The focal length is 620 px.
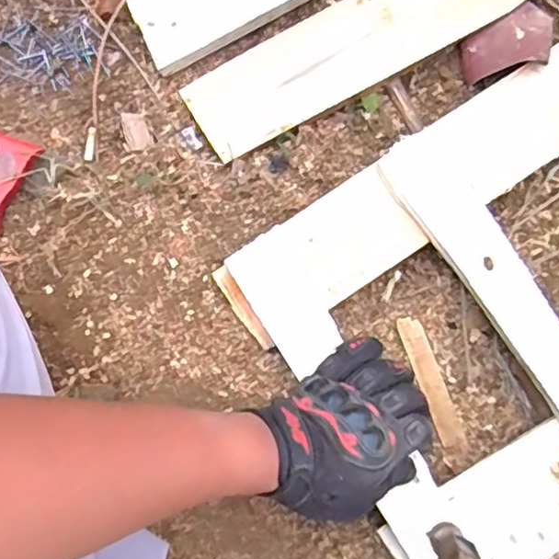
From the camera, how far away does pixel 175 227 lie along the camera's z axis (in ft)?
1.896

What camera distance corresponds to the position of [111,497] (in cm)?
33.1

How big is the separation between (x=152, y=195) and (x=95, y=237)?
0.066 m

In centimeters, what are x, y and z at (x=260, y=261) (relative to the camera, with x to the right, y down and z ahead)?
(-1.7, -1.6, 55.3)

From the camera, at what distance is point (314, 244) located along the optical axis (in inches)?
22.10

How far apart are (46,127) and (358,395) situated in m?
0.381

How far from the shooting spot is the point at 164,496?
35.6cm

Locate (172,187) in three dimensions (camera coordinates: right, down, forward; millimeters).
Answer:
(-102, -88, 579)

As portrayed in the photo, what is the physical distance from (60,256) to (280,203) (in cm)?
20.9

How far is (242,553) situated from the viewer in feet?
1.703

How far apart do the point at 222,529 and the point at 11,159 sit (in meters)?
0.365

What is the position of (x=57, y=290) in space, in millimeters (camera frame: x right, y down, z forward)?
(-195, 9, 539)

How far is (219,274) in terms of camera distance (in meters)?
0.562

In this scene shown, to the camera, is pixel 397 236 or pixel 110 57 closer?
pixel 397 236

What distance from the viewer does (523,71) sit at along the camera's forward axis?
1.880 feet

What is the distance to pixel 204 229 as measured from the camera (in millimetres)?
584

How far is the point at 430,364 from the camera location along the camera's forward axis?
574mm

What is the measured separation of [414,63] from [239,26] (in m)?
0.176

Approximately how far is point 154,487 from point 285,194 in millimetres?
323
